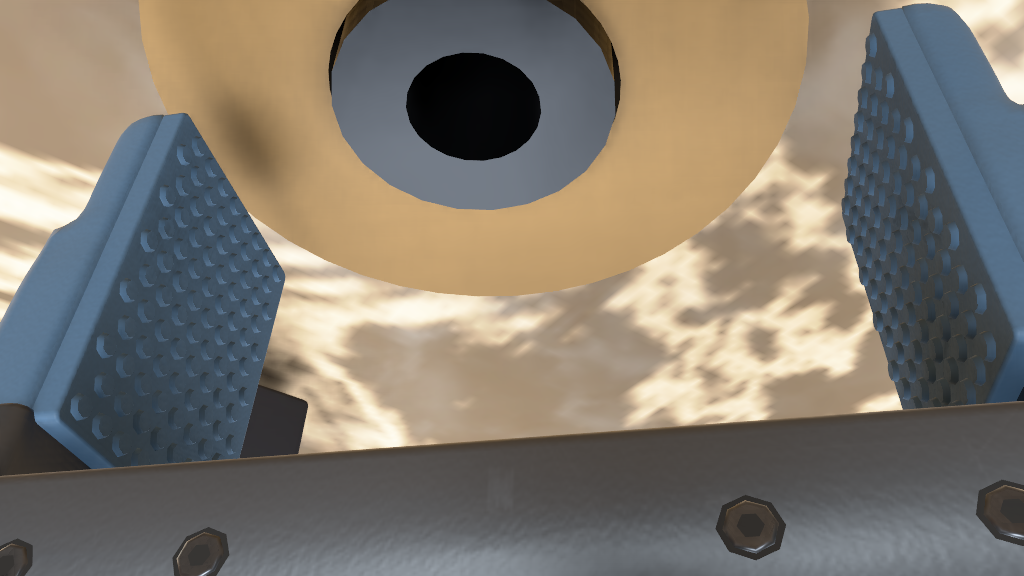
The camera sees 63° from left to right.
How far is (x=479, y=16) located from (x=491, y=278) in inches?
2.53

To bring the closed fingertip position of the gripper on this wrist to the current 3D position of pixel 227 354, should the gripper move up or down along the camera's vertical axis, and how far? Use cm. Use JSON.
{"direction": "down", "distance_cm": 2.9}

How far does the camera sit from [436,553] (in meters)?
0.06

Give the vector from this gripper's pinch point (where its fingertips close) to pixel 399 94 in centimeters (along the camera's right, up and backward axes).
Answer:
(-2.1, 1.2, -0.5)

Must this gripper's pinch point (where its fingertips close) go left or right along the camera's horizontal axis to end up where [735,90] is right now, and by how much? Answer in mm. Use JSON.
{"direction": "right", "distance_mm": 34}

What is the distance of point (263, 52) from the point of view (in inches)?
5.28

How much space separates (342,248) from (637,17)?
0.247ft

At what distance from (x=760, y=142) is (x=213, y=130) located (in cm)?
9.5

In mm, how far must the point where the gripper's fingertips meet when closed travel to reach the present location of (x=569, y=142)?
14

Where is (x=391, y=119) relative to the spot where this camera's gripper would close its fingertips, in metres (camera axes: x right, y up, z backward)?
(-0.023, 0.009, -0.009)

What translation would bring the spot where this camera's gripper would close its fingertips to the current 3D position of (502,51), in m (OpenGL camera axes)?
(-0.004, 0.017, 0.002)

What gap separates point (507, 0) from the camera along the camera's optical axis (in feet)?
0.40

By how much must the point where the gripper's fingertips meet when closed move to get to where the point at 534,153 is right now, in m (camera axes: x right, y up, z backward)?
(0.001, 0.004, -0.014)

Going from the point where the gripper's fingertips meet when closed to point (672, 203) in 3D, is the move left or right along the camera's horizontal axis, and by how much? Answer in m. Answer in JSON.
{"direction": "right", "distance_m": 0.027}

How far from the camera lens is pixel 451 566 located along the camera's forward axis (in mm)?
64

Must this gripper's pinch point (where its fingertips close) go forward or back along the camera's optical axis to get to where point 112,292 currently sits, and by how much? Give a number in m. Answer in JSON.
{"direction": "back", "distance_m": 0.028}

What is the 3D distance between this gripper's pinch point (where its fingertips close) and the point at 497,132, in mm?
22

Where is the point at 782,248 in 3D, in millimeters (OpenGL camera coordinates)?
(70, 10, -218)

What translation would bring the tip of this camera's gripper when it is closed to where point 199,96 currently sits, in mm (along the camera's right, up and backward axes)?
(-55, 13, -11)

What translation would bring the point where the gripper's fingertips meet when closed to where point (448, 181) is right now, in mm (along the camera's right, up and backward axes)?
(-14, 0, -19)
